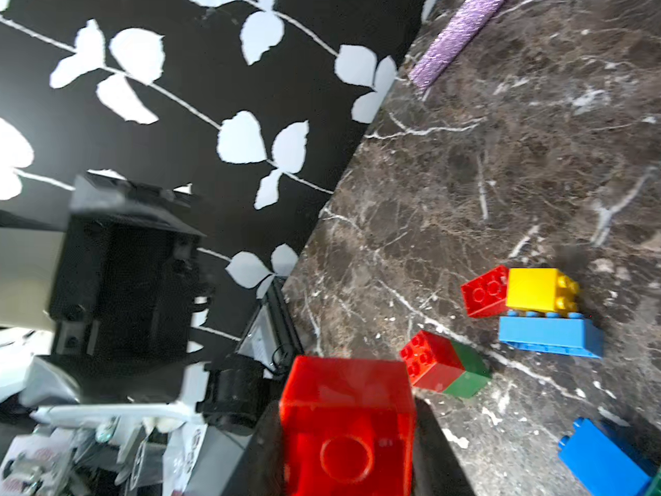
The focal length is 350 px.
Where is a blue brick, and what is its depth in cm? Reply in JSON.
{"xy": [611, 470], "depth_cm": 20.8}
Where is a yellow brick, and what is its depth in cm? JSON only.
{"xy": [543, 290], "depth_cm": 27.7}
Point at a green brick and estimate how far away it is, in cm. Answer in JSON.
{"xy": [471, 382], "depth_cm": 30.9}
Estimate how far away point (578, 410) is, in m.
0.256
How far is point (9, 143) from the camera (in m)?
0.556
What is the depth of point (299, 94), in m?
0.688
